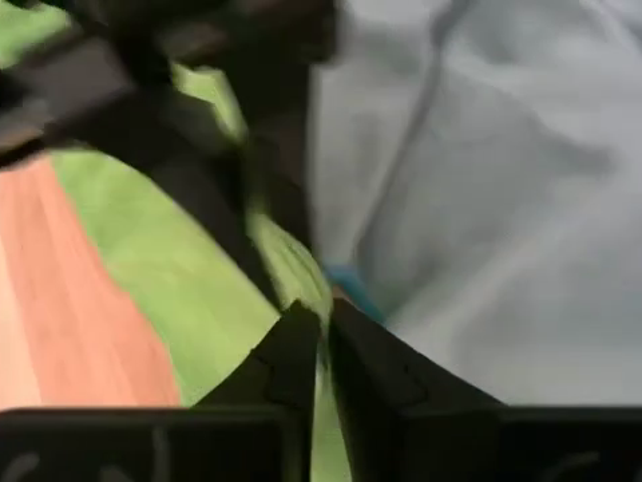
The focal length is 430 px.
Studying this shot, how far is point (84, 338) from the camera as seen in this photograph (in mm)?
252

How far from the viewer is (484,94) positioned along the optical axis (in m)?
0.161

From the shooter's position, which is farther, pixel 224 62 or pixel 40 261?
pixel 40 261

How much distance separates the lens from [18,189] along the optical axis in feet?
0.946

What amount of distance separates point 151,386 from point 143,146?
6.72 inches

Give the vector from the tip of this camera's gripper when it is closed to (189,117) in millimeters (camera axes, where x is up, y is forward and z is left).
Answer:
(54, 5, 36)

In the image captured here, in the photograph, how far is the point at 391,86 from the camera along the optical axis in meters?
0.187

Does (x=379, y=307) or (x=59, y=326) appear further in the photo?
(x=59, y=326)

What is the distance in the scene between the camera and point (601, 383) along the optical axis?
0.139 meters

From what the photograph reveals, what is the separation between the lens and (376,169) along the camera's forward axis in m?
0.187

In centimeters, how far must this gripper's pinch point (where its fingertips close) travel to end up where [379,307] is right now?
7.6

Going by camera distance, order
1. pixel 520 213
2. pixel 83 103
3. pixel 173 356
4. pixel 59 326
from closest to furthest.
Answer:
pixel 83 103 → pixel 520 213 → pixel 173 356 → pixel 59 326

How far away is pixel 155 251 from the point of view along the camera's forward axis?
0.233 m

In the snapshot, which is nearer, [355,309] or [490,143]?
[355,309]

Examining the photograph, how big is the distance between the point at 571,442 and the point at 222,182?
0.318 ft

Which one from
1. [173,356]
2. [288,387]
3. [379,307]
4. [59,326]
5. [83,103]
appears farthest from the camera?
[59,326]

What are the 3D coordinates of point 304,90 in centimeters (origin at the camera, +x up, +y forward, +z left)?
(3.7, 10.5, 0.4)

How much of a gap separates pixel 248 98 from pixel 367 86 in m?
0.101

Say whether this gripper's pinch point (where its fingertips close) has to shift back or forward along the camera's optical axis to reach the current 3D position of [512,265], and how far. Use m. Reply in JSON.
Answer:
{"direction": "forward", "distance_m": 0.038}

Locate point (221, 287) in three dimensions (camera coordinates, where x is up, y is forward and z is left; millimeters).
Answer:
(-23, 215, 51)

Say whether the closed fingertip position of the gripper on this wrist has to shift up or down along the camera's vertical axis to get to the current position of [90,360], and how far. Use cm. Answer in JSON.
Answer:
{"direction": "down", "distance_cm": 5.2}

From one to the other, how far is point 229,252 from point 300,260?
21mm

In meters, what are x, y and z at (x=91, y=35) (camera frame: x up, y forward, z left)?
(0.046, 0.093, 0.052)

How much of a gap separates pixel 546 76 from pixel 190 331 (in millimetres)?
188

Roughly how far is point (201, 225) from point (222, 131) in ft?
0.118

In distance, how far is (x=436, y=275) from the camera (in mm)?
161

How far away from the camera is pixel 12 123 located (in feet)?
0.369
